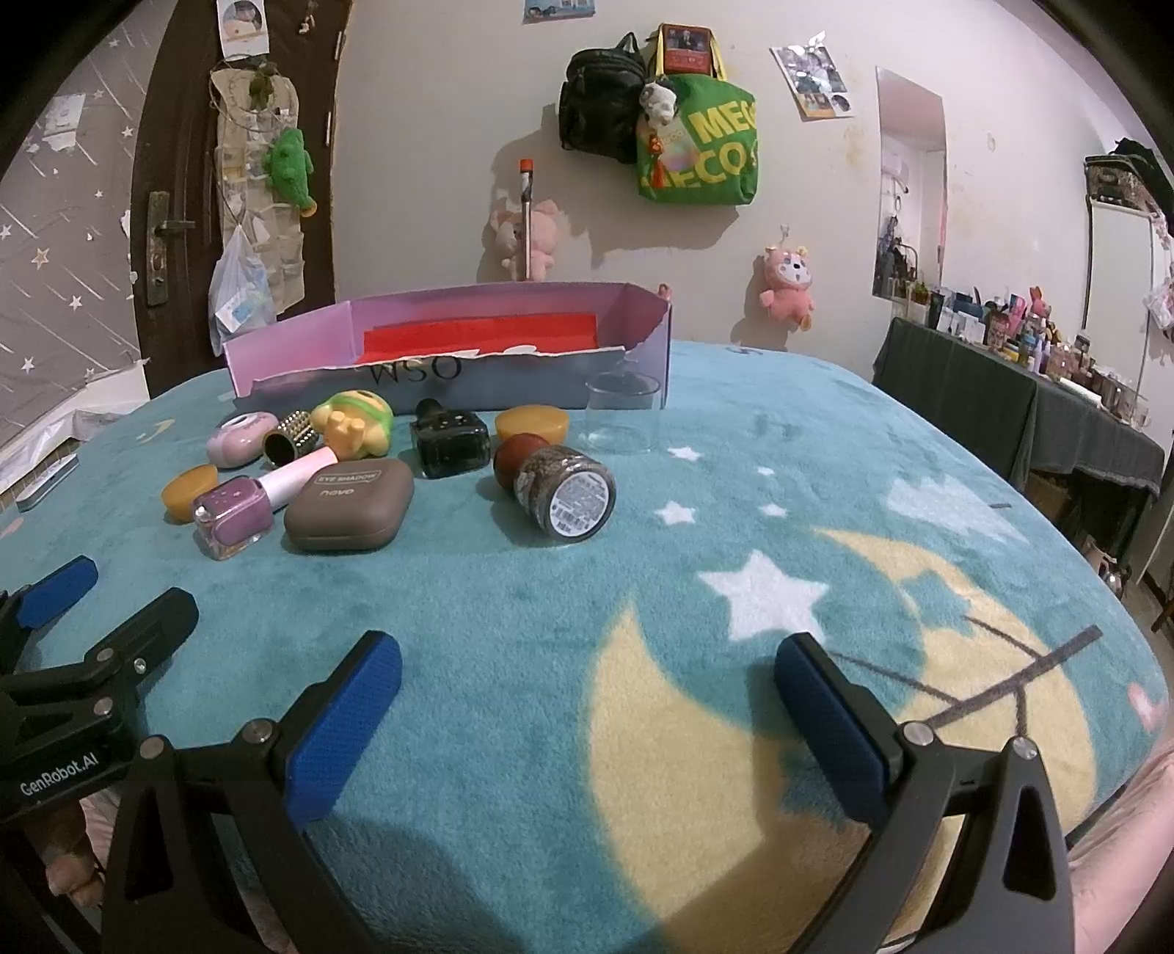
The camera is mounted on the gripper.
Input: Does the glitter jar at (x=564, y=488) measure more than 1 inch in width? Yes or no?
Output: Yes
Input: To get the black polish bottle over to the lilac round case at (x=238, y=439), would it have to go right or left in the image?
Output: Left
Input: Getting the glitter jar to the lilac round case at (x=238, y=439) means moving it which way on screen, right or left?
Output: Left
